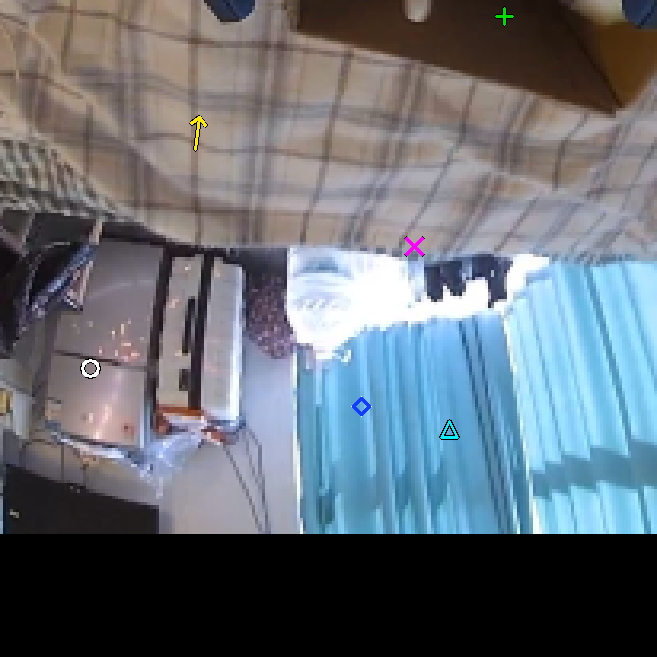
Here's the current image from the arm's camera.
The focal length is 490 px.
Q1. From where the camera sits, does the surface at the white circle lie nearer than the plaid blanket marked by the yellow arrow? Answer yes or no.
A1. No

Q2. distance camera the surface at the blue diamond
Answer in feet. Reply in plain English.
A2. The z-distance from the camera to the surface at the blue diamond is 7.1 feet.

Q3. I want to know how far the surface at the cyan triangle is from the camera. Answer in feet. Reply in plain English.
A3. From the viewpoint of this photo, the surface at the cyan triangle is 6.9 feet away.

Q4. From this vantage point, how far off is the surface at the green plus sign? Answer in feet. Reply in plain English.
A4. From where the picture was taken, the surface at the green plus sign is about 0.8 feet away.

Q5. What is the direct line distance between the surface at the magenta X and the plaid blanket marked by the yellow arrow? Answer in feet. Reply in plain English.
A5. In the real scene, the surface at the magenta X and the plaid blanket marked by the yellow arrow are separated by 0.8 feet, point to point.

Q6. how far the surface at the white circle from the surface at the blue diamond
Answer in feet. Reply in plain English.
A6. The real-world distance between the surface at the white circle and the surface at the blue diamond is approximately 3.8 feet.

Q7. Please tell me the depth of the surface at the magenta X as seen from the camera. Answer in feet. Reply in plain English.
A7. In camera coordinates, the surface at the magenta X has a depth of 1.6 feet.

